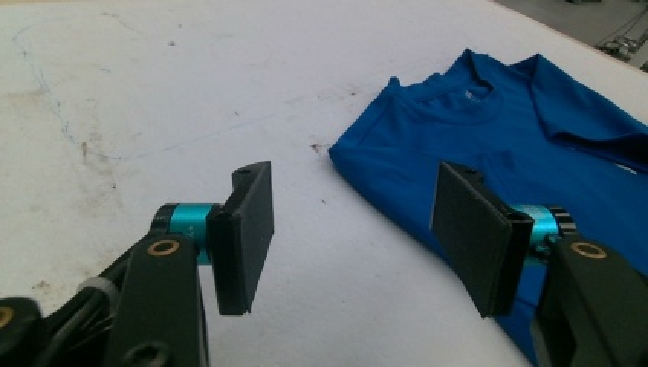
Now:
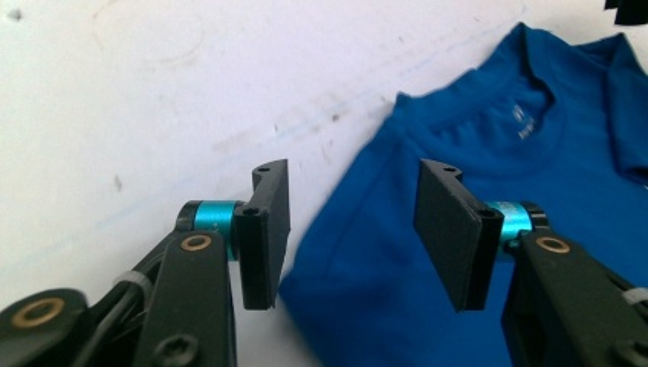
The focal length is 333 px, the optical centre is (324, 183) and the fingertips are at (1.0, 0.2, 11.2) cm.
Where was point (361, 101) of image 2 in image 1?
[367, 88]
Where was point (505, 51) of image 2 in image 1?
[459, 65]
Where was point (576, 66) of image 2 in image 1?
[509, 76]
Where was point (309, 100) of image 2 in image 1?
[336, 85]
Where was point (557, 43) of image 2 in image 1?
[494, 62]
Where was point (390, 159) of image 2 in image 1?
[387, 108]
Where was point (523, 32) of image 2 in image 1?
[469, 55]
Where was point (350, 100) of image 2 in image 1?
[361, 86]
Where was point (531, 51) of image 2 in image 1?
[476, 65]
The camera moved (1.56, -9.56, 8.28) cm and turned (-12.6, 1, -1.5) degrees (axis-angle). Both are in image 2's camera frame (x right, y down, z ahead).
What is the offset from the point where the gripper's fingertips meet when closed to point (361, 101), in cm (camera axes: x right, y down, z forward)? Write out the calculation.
In image 1: (367, 88)
Lens distortion: small
With the camera's turn undone = (367, 88) rotated by (12.6, -1, 1.5) degrees = (369, 4)
Disparity in y = 4 − 101 = -97 px
Pixels from centre = 4 − 183 = -179 px
Depth = (focal length × move down − pixels from centre × move ahead) / disparity = (333 × (-9.56) − (-179) × 8.28) / (-97) = (-3183.48 − (-1482.12)) / (-97) = -1701.36 / (-97) = 17.5 cm
Right of the camera = (x − centre x) × depth / focal length = (361 − 324) × 17.5 / 333 = 1.9 cm
Down from the camera = (y − centre y) × depth / focal length = (101 − 183) × 17.5 / 333 = -4.3 cm
Offset = (right, down, depth) − fingertips = (1.9, -4.3, 17.5) − (1.0, 0.2, 11.2) = (0.9, -4.5, 6.3) cm
Would closing now pinch that exact spot? no
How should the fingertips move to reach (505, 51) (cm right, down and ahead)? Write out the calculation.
In image 1: (459, 65)
Lens distortion: small
With the camera's turn undone = (459, 65) rotated by (12.6, -1, 1.5) degrees = (471, -21)
Disparity in y = -21 − 51 = -72 px
Pixels from centre = -21 − 183 = -204 px
Depth = (focal length × move down − pixels from centre × move ahead) / disparity = (333 × (-9.56) − (-204) × 8.28) / (-72) = (-3183.48 − (-1689.12)) / (-72) = -1494.36 / (-72) = 20.8 cm
Right of the camera ≈ 11.5 cm
Down from the camera ≈ -8.3 cm
Offset = (right, down, depth) − fingertips = (11.5, -8.3, 20.8) − (1.0, 0.2, 11.2) = (10.5, -8.5, 9.6) cm
Would closing now pinch that exact spot? no
